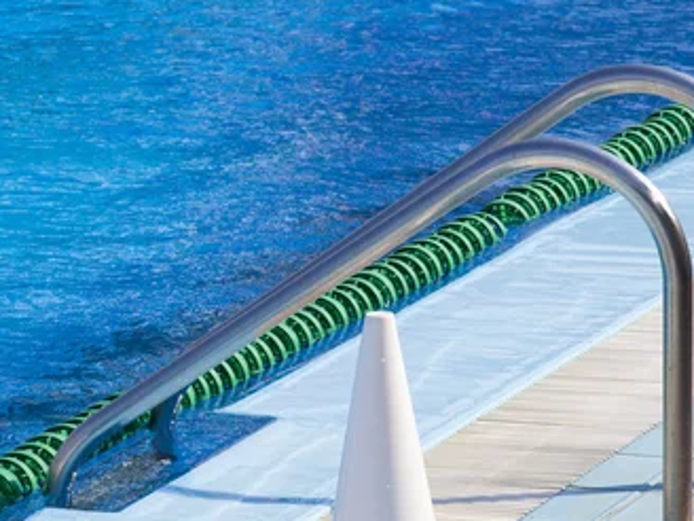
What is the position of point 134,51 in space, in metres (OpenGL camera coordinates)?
(-0.83, 0.82, -16.15)

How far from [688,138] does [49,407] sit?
3782 mm

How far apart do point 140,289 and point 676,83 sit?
5046 mm

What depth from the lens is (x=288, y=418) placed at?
308 inches

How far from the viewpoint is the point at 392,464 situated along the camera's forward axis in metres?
6.18

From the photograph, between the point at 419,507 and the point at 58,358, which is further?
the point at 58,358

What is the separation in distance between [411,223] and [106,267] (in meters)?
5.46

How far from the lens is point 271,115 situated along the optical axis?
14423 millimetres

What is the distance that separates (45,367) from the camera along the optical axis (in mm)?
10327

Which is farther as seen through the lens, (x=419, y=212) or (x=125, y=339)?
(x=125, y=339)

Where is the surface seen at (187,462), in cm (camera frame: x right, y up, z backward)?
(-31, -40, -808)

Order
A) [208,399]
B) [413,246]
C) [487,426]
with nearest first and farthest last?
[487,426]
[208,399]
[413,246]

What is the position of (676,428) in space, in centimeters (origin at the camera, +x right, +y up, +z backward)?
(49, -25, -619)

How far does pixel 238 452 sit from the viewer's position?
7.48 meters

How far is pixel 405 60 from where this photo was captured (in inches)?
617

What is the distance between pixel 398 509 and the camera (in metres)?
6.19

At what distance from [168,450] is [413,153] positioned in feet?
18.0

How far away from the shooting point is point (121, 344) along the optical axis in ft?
34.6

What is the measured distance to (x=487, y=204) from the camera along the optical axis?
462 inches

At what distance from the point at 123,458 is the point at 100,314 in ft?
9.28

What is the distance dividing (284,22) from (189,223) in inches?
177

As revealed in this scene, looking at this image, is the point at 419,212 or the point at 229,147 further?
the point at 229,147

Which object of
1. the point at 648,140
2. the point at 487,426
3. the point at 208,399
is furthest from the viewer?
the point at 648,140
